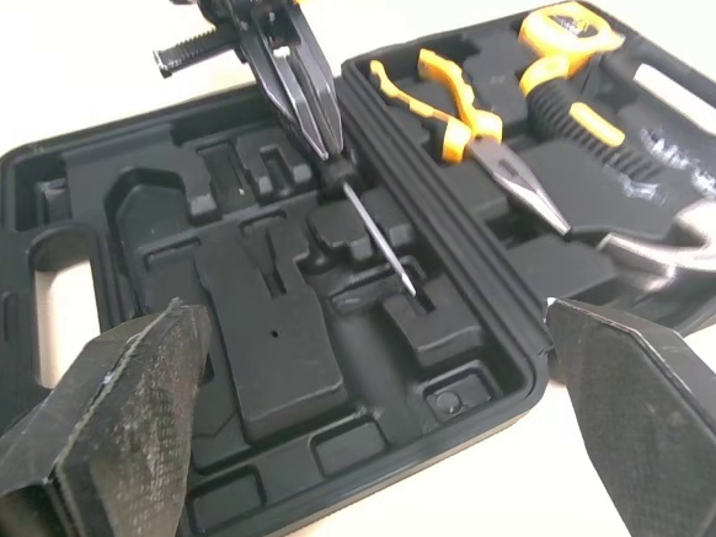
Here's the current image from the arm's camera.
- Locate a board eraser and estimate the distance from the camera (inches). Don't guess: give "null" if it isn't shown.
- null
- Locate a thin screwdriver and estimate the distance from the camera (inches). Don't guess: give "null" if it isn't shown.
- (377, 236), 8.5 inches
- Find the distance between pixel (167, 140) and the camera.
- approx. 10.2 inches
